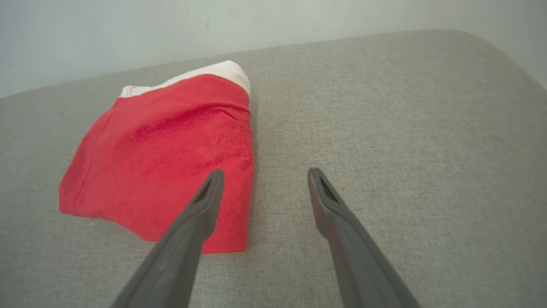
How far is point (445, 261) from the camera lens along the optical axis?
14.5 centimetres

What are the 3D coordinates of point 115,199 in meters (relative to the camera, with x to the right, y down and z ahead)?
(-0.127, 0.023, 0.165)

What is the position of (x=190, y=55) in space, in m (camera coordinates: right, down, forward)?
(-0.199, -0.272, 0.493)

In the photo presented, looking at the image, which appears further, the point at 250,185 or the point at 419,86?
the point at 419,86

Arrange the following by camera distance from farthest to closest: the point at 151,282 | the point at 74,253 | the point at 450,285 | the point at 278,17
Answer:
the point at 278,17, the point at 74,253, the point at 450,285, the point at 151,282

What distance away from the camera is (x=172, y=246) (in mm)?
69

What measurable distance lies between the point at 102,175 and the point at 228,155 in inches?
4.27

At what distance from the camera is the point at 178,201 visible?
0.162 meters

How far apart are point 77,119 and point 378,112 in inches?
15.45

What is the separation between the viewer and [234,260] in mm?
163

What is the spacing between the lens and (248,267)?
160 mm

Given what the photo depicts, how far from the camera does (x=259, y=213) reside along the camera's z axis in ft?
0.587

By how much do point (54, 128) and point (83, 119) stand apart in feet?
0.146

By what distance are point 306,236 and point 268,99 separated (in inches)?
6.44

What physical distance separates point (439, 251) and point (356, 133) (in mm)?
119

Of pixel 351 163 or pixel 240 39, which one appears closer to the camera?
pixel 351 163

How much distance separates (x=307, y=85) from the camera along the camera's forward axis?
255mm

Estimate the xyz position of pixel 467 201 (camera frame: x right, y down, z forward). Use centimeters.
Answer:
(15.5, 2.5, 16.2)

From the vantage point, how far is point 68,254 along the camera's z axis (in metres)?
0.183

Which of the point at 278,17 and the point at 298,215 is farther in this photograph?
the point at 278,17

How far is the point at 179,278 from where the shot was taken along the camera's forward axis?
0.064 metres

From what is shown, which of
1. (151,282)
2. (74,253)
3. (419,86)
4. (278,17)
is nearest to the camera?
(151,282)

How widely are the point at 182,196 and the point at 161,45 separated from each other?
18.71 inches
